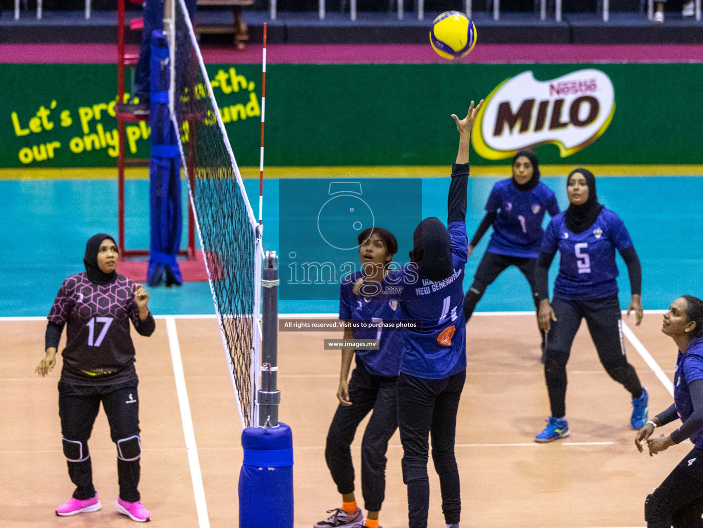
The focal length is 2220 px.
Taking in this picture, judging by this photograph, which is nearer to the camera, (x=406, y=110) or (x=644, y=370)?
(x=644, y=370)

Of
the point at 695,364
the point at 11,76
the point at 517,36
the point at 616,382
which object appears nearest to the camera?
the point at 695,364

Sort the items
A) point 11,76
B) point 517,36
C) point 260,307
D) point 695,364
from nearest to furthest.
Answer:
point 695,364 → point 260,307 → point 11,76 → point 517,36

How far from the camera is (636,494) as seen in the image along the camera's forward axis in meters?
16.3

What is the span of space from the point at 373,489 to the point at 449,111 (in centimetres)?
2686

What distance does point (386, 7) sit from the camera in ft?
156

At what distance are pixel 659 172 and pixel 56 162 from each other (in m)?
11.1

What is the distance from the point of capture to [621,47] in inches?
1741

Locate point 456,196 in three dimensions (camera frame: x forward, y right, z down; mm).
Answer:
(13547, 641, -413)

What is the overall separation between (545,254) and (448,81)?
22.3m

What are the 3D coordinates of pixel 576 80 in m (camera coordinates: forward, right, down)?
(40.56, 4.11, -3.35)

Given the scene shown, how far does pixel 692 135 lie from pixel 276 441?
31549mm

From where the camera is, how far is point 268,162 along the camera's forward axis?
40.8 m

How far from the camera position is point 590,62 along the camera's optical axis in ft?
133

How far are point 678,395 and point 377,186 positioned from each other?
1043 inches

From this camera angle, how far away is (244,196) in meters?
13.1

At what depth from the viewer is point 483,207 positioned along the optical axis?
3528 centimetres

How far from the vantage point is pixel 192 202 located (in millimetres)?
21546

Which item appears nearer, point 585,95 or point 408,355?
point 408,355

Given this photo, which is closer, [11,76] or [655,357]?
[655,357]

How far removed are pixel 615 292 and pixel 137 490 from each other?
496cm

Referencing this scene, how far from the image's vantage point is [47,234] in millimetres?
31872

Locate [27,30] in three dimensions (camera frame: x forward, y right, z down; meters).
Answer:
(43.47, -6.35, -4.57)
